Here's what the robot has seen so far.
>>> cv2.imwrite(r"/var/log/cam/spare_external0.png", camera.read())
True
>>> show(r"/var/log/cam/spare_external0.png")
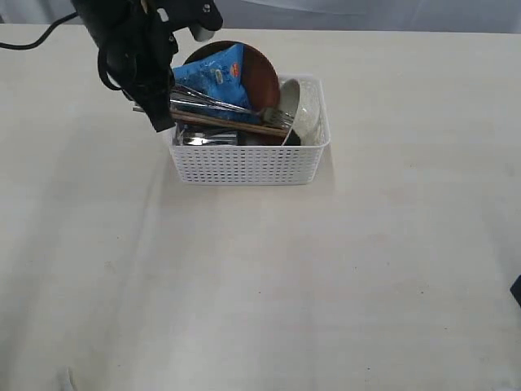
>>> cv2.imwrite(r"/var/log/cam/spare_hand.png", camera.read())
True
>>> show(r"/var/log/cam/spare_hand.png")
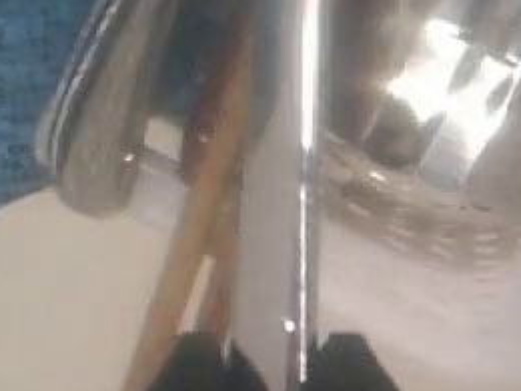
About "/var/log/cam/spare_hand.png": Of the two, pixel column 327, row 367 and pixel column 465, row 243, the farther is pixel column 465, row 243.
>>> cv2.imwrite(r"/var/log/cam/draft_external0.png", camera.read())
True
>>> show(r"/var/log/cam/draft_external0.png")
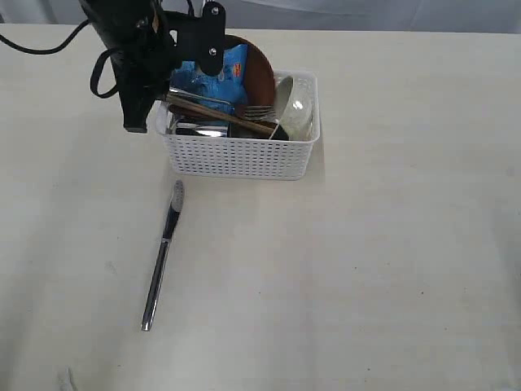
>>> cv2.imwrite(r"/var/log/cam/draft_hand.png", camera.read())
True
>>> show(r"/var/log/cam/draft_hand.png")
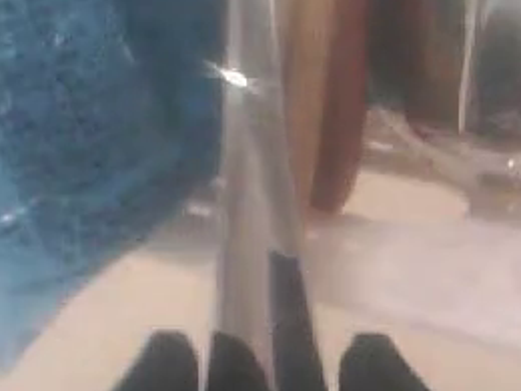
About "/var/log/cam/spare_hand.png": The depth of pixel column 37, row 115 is 16.8 cm.
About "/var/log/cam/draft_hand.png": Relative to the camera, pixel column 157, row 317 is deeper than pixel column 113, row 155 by 17.0 cm.
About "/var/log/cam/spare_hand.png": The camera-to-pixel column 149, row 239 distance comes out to 27.5 cm.
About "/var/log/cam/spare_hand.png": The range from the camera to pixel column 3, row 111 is 16.3 cm.
